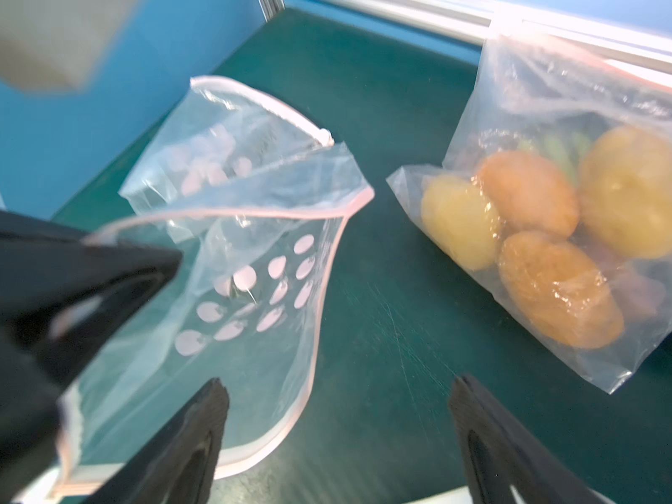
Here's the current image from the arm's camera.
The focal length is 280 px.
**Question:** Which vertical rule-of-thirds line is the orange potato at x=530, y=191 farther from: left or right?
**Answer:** Left.

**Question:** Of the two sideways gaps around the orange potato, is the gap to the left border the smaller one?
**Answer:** No.

